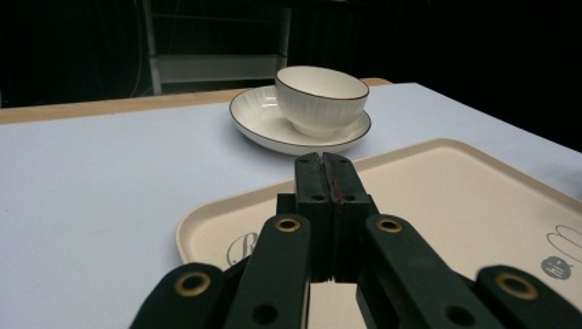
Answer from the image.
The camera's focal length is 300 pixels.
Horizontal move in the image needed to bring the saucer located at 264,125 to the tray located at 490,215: right.
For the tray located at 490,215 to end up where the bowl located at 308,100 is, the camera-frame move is 18.1 cm left, 12.0 cm up and 2.5 cm forward.
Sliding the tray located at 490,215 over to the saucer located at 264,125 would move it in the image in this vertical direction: up.
